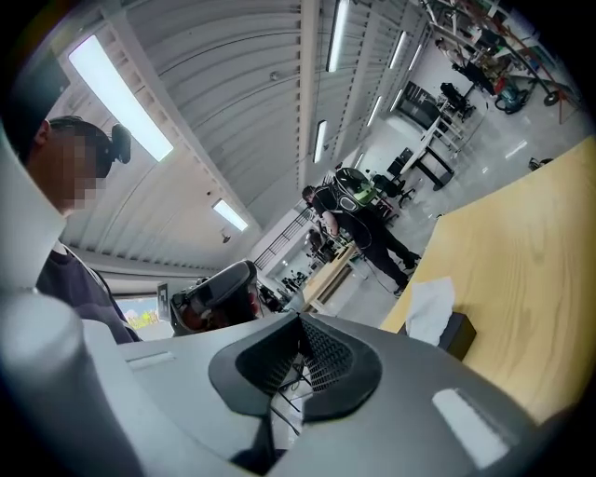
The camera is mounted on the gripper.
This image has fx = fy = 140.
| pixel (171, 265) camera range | 2.17 m |
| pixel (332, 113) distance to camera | 2.70 m |
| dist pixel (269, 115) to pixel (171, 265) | 3.16 m |
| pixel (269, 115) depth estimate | 1.72 m |
